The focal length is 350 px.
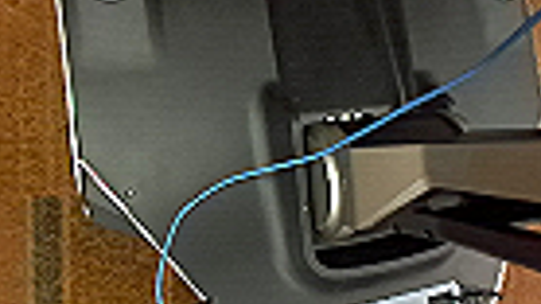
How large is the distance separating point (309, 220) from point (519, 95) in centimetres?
39.8

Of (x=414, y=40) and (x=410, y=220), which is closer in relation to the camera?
(x=410, y=220)

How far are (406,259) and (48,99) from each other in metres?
0.630

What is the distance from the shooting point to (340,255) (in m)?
0.411

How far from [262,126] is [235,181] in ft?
0.233

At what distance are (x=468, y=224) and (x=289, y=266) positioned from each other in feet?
0.703

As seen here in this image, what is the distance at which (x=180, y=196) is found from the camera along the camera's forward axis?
39.6 cm

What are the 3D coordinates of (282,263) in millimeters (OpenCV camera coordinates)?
(13, 129, 406)

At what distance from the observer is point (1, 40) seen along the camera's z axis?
0.606 m

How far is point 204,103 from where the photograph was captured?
0.407m

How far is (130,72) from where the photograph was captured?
0.392m

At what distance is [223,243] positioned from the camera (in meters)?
0.397

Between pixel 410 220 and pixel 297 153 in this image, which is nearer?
pixel 410 220

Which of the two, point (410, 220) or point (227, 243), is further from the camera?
point (227, 243)

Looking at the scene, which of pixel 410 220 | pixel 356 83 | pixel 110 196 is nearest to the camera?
pixel 410 220

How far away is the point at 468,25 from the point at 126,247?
679 mm

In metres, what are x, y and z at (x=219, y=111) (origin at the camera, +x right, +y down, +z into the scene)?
(-0.059, -0.047, 0.410)

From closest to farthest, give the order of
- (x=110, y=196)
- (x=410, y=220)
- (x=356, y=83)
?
(x=410, y=220)
(x=110, y=196)
(x=356, y=83)

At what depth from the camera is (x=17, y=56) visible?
61.2 cm

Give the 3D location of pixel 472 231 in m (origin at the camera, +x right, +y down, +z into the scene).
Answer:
(0.138, 0.055, 0.240)

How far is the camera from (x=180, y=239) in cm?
38.9

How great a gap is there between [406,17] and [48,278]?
728 mm

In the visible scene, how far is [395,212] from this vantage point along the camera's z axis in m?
0.295
